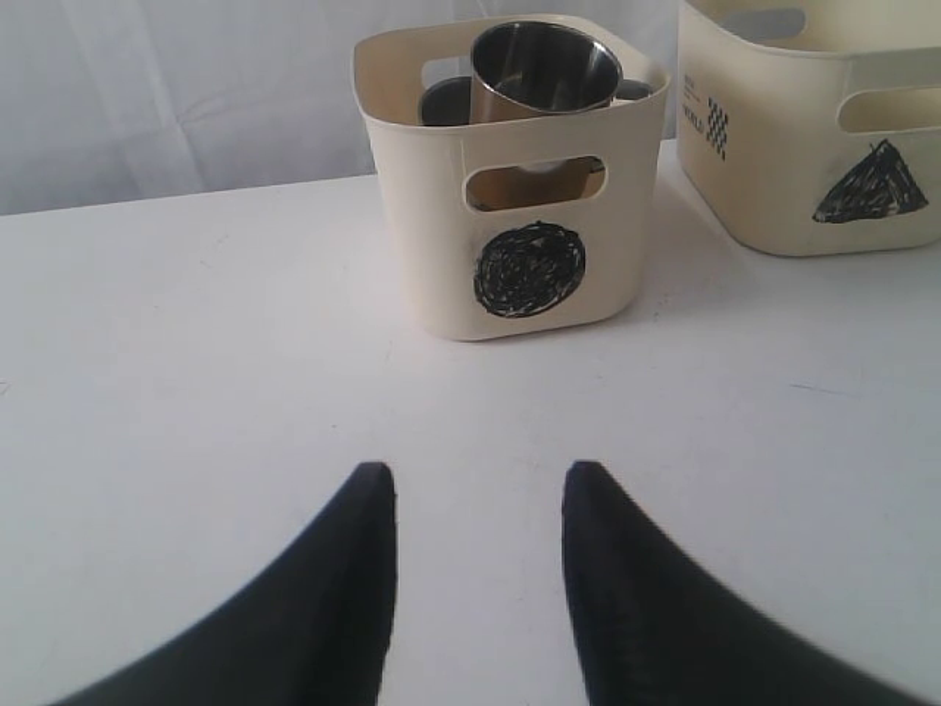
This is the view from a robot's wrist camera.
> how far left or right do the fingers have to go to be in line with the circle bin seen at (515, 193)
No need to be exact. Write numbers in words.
right: three centimetres
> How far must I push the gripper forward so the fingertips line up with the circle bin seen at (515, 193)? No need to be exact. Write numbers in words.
thirty-six centimetres
